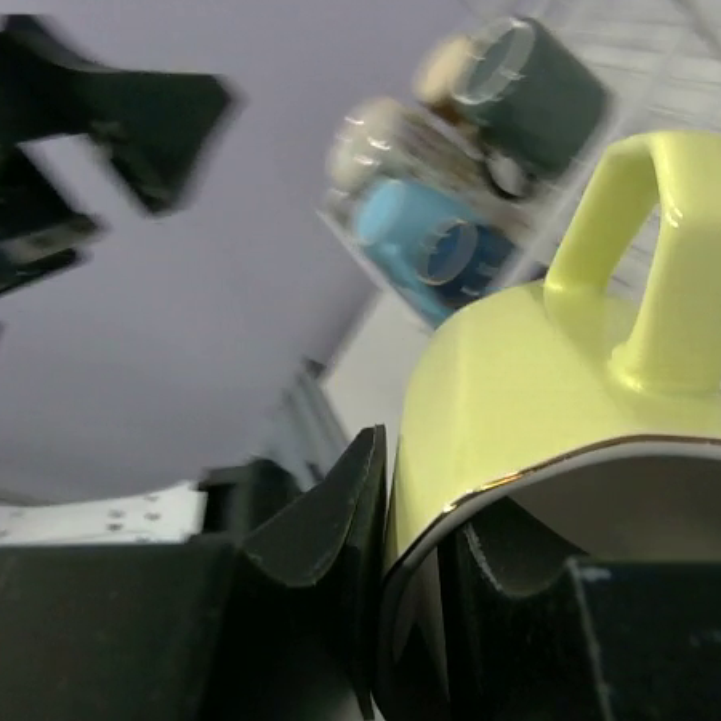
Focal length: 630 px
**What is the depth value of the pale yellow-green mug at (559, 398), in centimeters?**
9.6

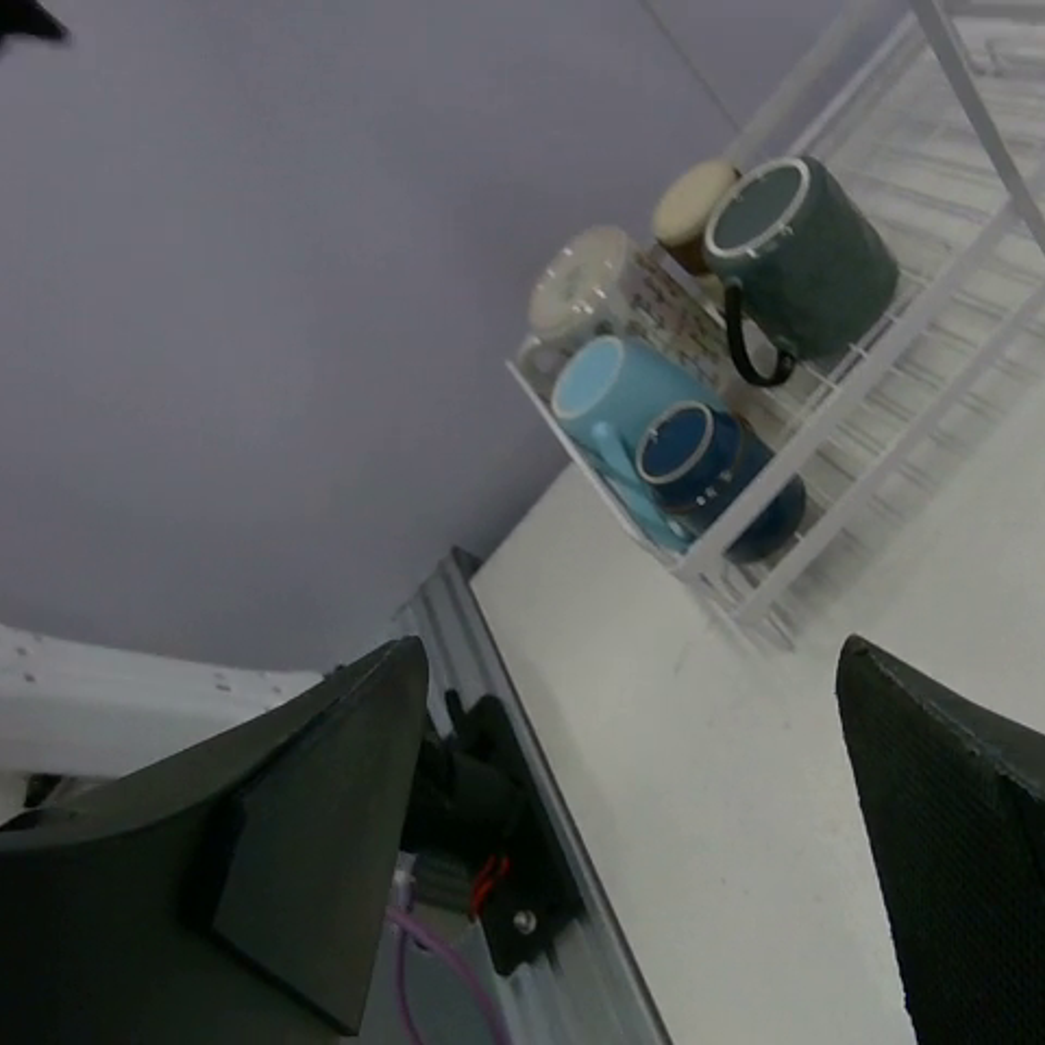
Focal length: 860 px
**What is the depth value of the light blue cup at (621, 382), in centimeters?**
47.2

